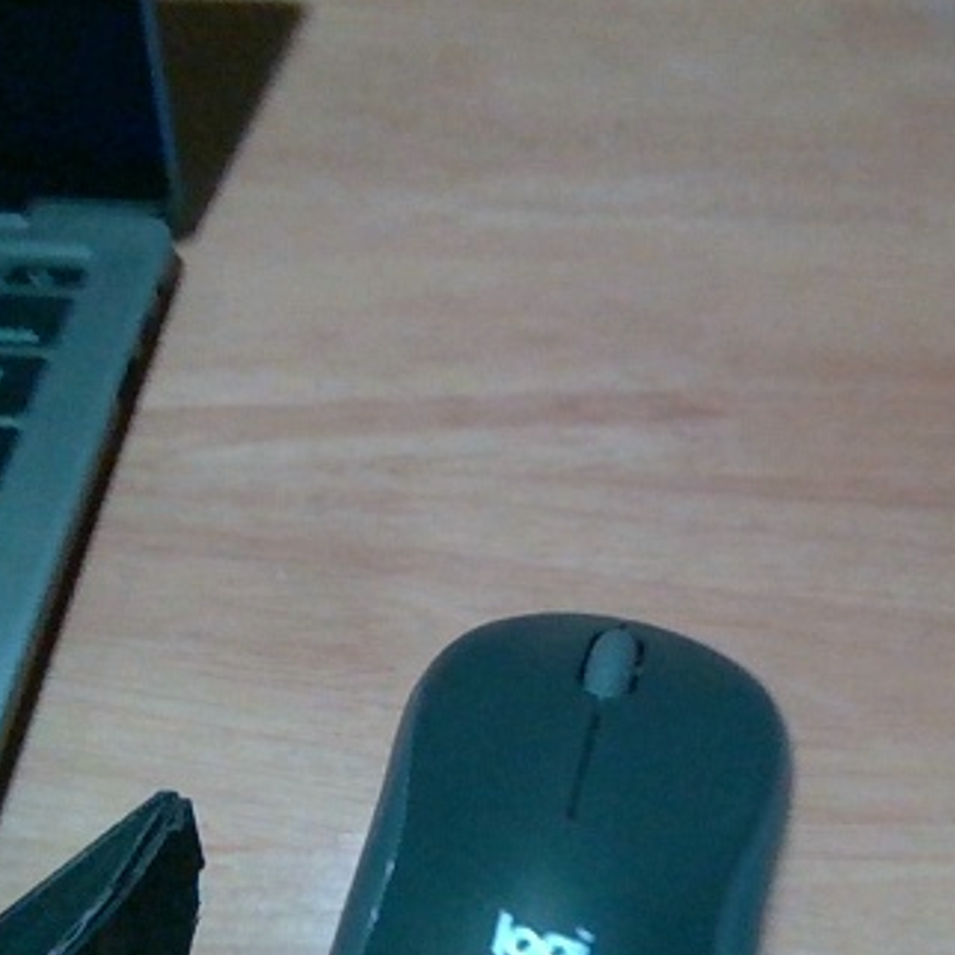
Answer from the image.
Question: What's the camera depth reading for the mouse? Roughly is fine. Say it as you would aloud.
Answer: fifteen centimetres

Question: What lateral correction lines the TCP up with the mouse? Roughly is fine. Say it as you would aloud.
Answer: left: one centimetre

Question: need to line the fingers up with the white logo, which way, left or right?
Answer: left

